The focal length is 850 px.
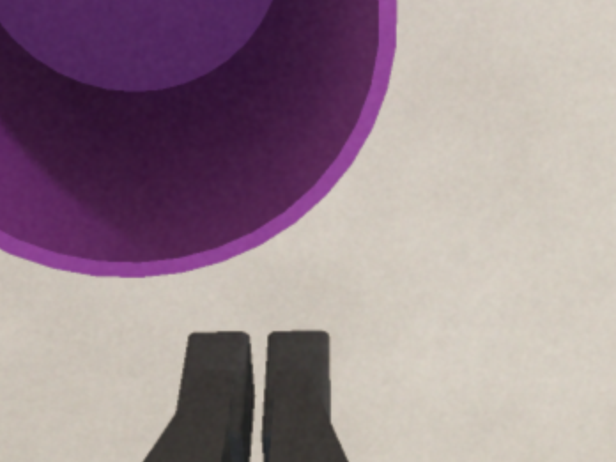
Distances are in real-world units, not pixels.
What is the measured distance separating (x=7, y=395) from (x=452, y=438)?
15.3 centimetres

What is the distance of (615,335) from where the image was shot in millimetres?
303

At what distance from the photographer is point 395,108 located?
24.5 cm

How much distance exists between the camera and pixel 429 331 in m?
0.286

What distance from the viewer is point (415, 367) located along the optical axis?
291mm

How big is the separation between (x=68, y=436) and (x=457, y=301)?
0.438ft

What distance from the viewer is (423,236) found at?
0.268m

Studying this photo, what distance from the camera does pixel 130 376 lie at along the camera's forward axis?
27.0cm

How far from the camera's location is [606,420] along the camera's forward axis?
12.66 inches

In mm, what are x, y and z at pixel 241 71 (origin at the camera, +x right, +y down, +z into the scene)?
(-16, -40, 211)

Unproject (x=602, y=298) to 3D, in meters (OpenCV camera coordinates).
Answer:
(0.103, 0.023, 0.294)

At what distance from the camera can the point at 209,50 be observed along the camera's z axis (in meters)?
0.223
